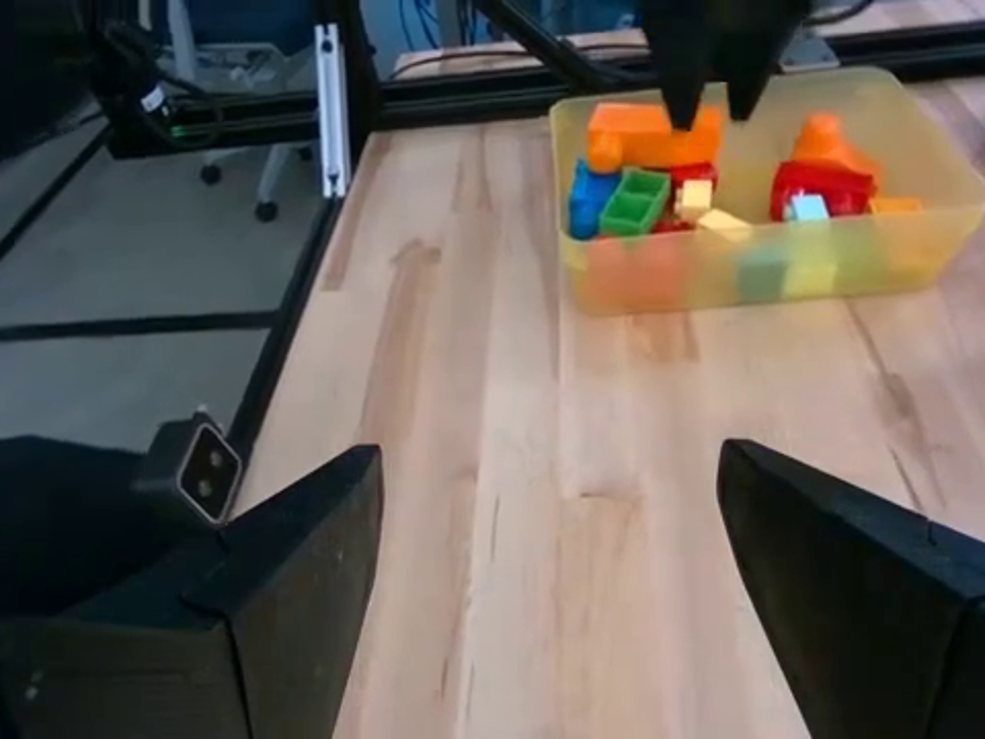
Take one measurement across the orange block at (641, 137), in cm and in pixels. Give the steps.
Physical span: about 9.5 cm
Opposite edges: (589, 137), (721, 137)
Span in the image = 721 - 589 = 132 px
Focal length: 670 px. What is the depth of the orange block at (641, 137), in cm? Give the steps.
Distance from the camera = focal length * physical span / span in the image = 670 * 9.5 / 132 = 48.2 cm
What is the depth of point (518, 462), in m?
0.38
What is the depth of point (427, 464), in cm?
38.4
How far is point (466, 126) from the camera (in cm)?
64.9
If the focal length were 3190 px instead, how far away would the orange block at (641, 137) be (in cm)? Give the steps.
Distance from the camera = focal length * physical span / span in the image = 3190 * 9.5 / 132 = 229.6 cm
